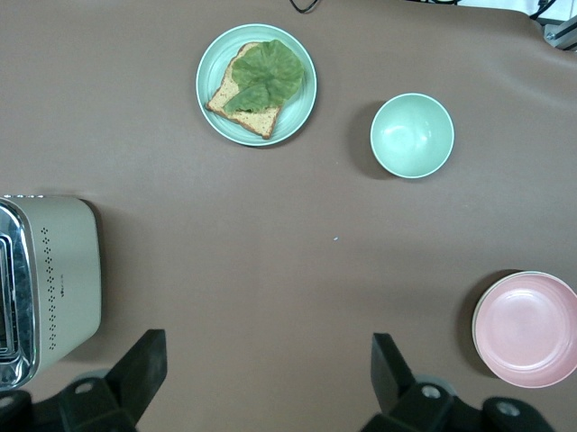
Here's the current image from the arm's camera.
Q1. how far till the fingertips are even with the toaster seen at (x=50, y=296)
[mm] Return JSON.
A1. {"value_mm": 298}

Q2. The toaster seen at (x=50, y=296) sideways from the fingers: how far, in mm? Return JSON. Count right as positive.
A2. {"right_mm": -315}

